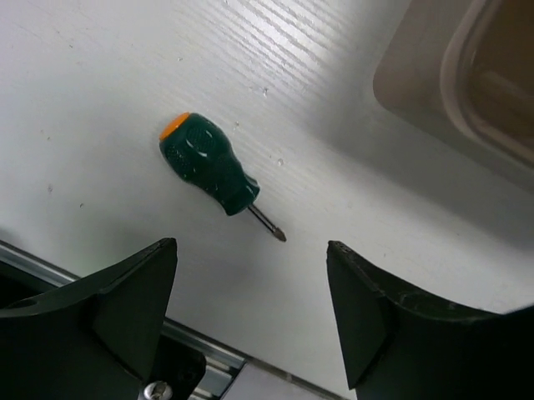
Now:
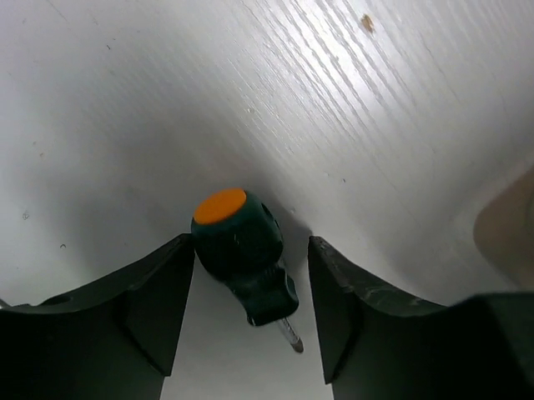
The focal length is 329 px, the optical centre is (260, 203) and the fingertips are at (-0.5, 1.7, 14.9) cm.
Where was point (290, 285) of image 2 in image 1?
[247, 174]
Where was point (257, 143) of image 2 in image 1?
[192, 81]
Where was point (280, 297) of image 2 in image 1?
[242, 186]
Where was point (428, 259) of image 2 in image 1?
[357, 134]
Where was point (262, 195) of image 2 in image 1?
[205, 113]
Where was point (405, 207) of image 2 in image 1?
[320, 96]
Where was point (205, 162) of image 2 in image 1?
[159, 104]
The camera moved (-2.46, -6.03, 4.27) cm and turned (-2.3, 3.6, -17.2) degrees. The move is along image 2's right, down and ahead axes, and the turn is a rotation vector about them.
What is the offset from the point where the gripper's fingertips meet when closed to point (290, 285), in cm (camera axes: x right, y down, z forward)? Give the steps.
In image 1: (247, 174)
Lens distortion: small
Corrected for the turn = (247, 174) rotated by (2.3, -3.6, 17.2) degrees = (238, 155)
Parallax in y = 155 - 285 = -130 px
Pixels from centre = 155 - 203 = -48 px
Depth = (focal length * move down - pixels from centre * move ahead) / parallax = (329 * (-6.03) - (-48) * 4.27) / (-130) = (-1983.87 - (-204.96)) / (-130) = -1778.91 / (-130) = 13.7 cm
Right of the camera = (x - centre x) * depth / focal length = (290 - 260) * 13.7 / 329 = 1.2 cm
Down from the camera = (y - centre y) * depth / focal length = (285 - 203) * 13.7 / 329 = 3.4 cm
Offset = (right, down, depth) - fingertips = (1.2, 3.4, 13.7) - (-0.5, 1.7, 14.9) = (1.7, 1.7, -1.2) cm
Between the fingers? yes
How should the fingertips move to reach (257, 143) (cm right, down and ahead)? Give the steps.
In image 1: (192, 81)
Lens distortion: small
Corrected for the turn = (192, 81) rotated by (2.3, -3.6, 17.2) degrees = (212, 46)
Parallax in y = 46 - 143 = -97 px
Pixels from centre = 46 - 203 = -157 px
Depth = (focal length * move down - pixels from centre * move ahead) / parallax = (329 * (-6.03) - (-157) * 4.27) / (-97) = (-1983.87 - (-670.39)) / (-97) = -1313.48 / (-97) = 13.5 cm
Right of the camera = (x - centre x) * depth / focal length = (257 - 260) * 13.5 / 329 = -0.1 cm
Down from the camera = (y - centre y) * depth / focal length = (143 - 203) * 13.5 / 329 = -2.5 cm
Offset = (right, down, depth) - fingertips = (-0.1, -2.5, 13.5) - (-0.5, 1.7, 14.9) = (0.4, -4.2, -1.4) cm
Between the fingers? no
